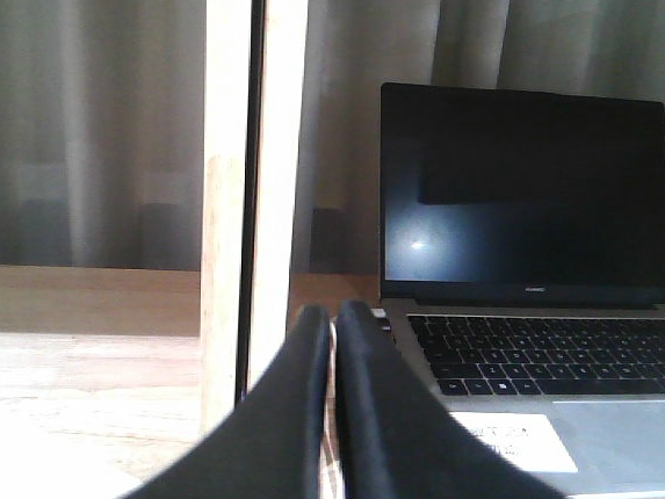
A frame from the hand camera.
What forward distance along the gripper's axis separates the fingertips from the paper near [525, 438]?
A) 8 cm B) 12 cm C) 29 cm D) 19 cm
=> D) 19 cm
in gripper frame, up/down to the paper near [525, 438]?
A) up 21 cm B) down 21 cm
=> B) down 21 cm
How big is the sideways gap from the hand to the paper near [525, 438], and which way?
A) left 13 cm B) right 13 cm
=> B) right 13 cm
